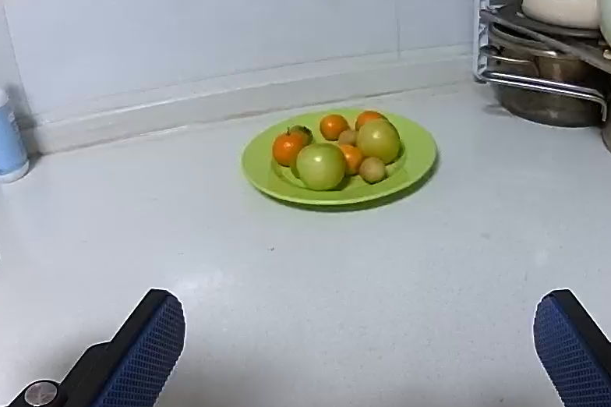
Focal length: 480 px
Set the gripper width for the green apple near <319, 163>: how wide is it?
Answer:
approx. 5 cm
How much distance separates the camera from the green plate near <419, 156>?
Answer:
approx. 53 cm
